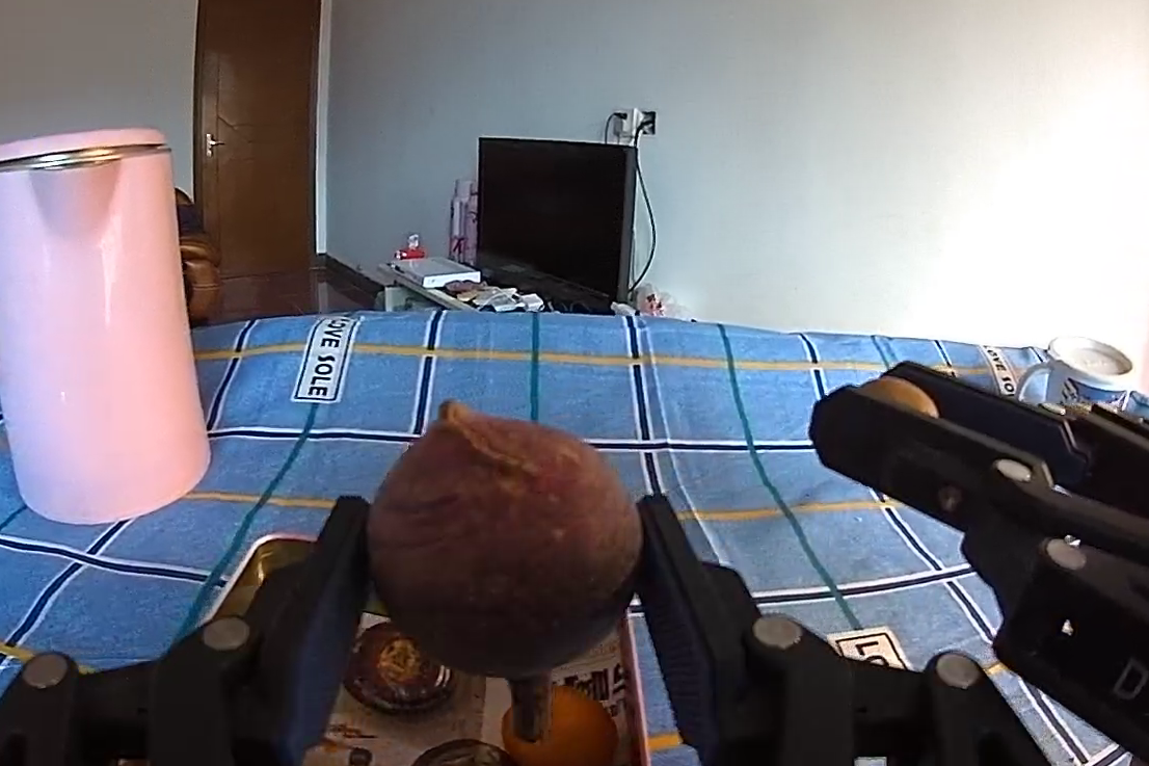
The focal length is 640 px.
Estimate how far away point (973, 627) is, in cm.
23.4
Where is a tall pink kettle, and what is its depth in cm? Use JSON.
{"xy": [95, 367], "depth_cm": 28.8}
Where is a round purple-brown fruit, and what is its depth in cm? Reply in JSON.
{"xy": [505, 536], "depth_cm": 8.9}
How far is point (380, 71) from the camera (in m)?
3.317
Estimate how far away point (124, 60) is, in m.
3.225
